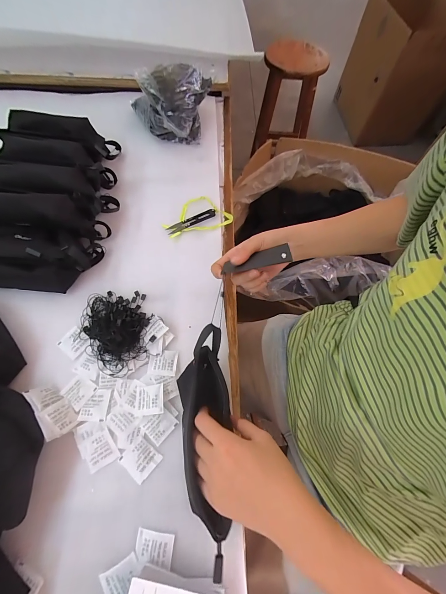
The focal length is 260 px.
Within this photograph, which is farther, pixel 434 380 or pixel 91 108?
pixel 91 108

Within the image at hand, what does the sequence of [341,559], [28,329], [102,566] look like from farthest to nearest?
1. [28,329]
2. [102,566]
3. [341,559]

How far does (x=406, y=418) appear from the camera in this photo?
0.25 metres

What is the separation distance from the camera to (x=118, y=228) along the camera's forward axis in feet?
1.66

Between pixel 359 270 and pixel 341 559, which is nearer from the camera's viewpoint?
pixel 341 559

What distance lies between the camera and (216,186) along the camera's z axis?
1.889 feet

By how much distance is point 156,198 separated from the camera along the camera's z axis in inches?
21.31

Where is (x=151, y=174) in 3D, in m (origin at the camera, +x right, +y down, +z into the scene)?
(-0.154, -0.264, 0.569)

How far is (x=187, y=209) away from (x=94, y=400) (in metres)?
0.37

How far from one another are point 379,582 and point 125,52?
103.5 centimetres

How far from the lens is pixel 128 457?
1.126 ft

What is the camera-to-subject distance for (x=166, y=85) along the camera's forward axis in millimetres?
542

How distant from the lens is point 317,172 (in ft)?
3.31

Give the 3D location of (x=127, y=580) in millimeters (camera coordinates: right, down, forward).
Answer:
(-106, 314, 293)

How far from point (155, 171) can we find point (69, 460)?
1.767 ft

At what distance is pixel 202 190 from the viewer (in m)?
0.56

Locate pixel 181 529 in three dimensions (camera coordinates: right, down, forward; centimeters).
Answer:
(-4.9, 27.4, 31.2)

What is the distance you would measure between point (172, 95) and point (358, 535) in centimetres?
80.7

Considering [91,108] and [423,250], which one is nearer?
[423,250]

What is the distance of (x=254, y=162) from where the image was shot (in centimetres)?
91.0

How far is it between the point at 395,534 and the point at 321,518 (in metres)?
0.20

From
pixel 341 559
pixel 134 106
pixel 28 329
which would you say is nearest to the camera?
pixel 341 559

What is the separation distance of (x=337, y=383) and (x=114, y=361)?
12.28 inches
